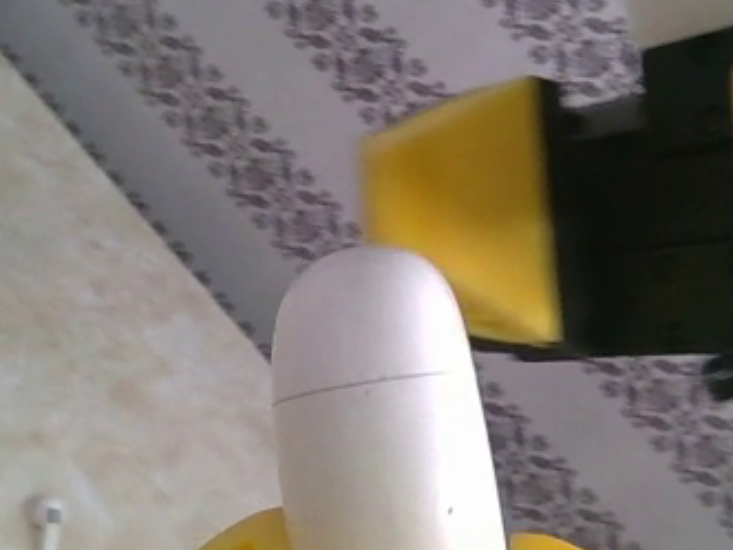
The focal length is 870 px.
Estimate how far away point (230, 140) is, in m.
0.747
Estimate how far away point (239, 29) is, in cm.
73.0
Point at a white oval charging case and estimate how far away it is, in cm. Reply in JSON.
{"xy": [385, 442], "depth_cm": 7.6}
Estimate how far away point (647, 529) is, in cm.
71.6
